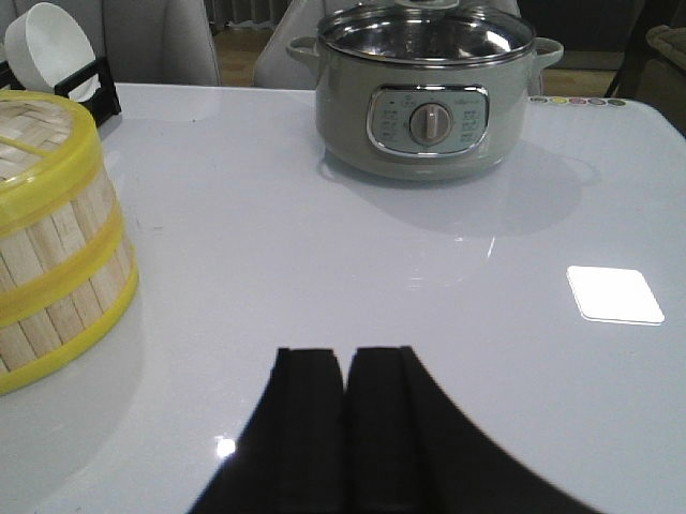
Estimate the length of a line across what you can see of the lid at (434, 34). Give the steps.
True span ≈ 23.0 cm
Opposite edges: (318, 29), (532, 39)
Span in the image = √((532 − 318)² + (39 − 29)²) = 214 px
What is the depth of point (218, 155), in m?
0.651
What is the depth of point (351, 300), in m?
0.436
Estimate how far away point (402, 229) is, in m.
0.521
